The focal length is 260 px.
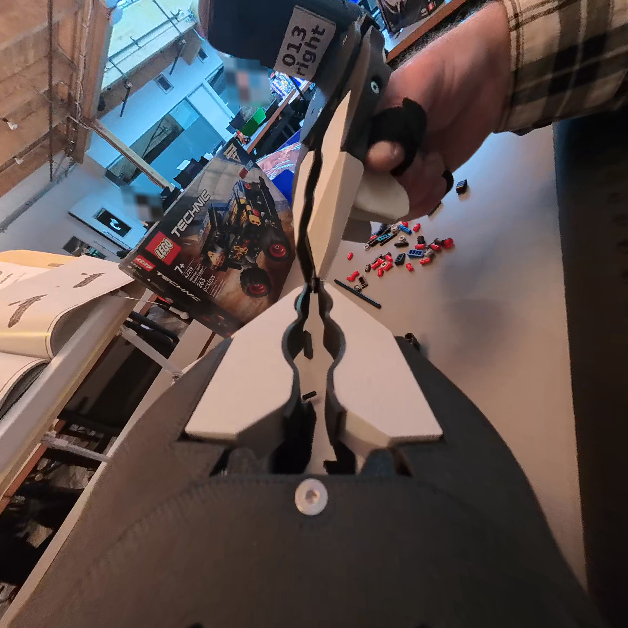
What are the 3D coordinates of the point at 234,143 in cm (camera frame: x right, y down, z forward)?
(-12.7, -26.9, 41.7)

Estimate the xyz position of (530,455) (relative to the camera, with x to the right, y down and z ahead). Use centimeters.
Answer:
(11.8, 7.7, 14.3)

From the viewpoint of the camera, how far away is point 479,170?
295mm

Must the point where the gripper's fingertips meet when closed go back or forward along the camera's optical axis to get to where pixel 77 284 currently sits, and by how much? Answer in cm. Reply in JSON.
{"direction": "forward", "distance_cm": 18.3}

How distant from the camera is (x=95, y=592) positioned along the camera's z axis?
0.127 feet

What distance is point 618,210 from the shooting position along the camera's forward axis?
16.4 centimetres

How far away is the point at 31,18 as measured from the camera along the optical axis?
3324 millimetres

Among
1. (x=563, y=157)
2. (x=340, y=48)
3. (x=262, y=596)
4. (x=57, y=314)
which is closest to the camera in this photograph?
(x=262, y=596)

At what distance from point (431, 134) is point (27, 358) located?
1.370 ft

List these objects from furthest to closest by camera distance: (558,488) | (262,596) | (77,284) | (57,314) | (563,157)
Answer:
(77,284) → (57,314) → (563,157) → (558,488) → (262,596)

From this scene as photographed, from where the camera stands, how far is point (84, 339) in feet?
0.979

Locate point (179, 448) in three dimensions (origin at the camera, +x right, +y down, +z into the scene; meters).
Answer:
(-0.031, 0.031, 0.061)

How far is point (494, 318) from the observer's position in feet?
0.641

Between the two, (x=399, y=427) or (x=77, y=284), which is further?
(x=77, y=284)

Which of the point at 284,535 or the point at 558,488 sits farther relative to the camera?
the point at 558,488

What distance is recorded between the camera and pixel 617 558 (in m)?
0.101

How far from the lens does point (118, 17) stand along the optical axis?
3.842m

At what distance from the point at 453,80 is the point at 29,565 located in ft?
7.971

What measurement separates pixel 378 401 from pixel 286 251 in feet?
1.379

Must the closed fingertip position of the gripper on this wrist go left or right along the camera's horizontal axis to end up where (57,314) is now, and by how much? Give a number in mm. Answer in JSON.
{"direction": "left", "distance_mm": 273}

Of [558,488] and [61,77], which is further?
[61,77]

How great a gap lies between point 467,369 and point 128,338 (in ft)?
1.387

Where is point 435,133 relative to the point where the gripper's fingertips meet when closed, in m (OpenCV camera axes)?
(0.082, -0.107, 0.026)

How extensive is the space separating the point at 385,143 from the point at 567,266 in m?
0.148

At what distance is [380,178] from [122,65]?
7.493 m

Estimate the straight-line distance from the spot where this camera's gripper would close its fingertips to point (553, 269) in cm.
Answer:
17.6

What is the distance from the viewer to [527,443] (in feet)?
0.480
